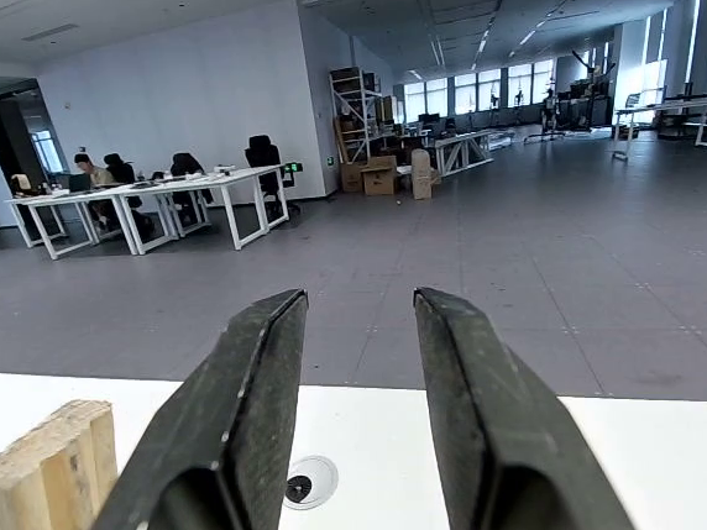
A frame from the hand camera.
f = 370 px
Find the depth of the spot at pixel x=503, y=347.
About 6.7 cm.
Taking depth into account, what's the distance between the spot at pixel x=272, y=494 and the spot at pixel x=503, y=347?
About 5.0 cm.
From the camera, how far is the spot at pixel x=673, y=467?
About 30.8 cm.
